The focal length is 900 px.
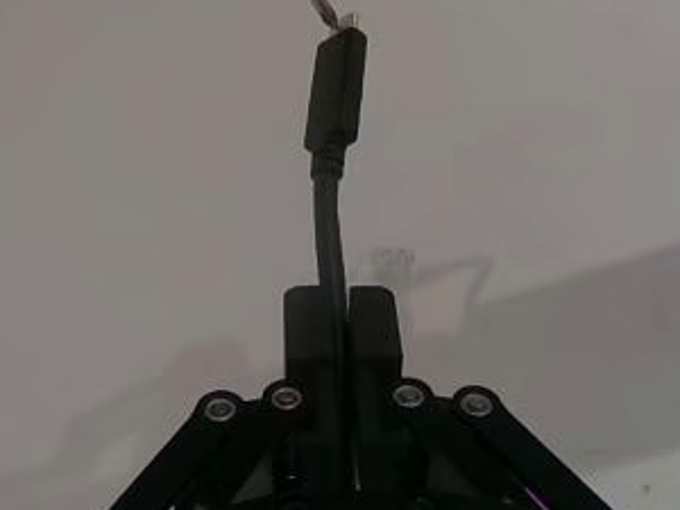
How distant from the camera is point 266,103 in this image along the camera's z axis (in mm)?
432

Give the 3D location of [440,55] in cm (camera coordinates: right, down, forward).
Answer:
(4.6, -9.2, 40.6)

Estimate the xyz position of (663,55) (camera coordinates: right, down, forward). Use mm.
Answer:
(129, -80, 358)

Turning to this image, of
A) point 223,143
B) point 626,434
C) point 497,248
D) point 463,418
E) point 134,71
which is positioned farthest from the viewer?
point 134,71

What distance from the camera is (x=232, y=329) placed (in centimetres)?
35.6

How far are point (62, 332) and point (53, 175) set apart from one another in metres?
0.111

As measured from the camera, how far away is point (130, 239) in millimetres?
409

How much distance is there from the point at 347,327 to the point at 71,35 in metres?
0.442

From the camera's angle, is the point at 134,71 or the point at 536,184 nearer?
the point at 536,184

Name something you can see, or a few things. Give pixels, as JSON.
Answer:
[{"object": "plug", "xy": [334, 100]}]

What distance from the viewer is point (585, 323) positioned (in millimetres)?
303

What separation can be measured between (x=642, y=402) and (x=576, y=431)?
2.2 centimetres

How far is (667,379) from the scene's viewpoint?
0.283 m

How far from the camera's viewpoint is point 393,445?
14.6cm

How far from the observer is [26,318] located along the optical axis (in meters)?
0.406

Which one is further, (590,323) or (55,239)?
(55,239)

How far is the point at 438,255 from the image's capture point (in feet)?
1.119

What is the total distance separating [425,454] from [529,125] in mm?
238
